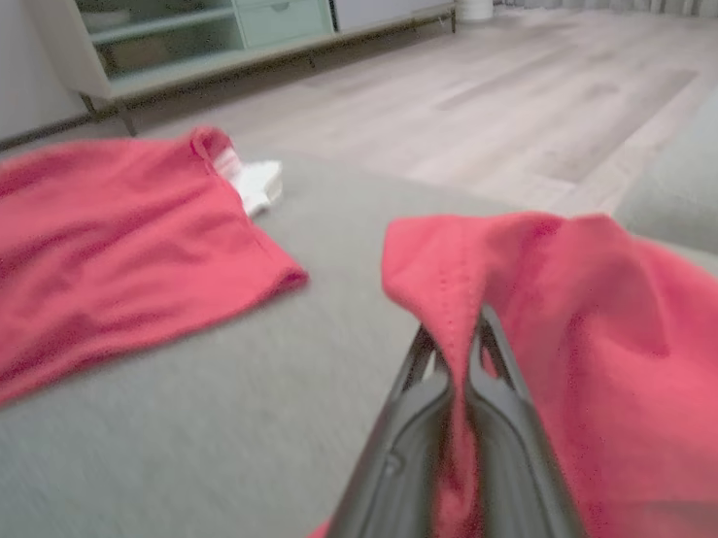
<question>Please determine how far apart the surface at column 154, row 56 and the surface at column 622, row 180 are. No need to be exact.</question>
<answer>1.72 meters.</answer>
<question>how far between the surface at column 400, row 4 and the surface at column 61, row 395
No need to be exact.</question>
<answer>2.60 meters.</answer>
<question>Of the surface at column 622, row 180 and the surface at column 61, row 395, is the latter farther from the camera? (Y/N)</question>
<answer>N.</answer>
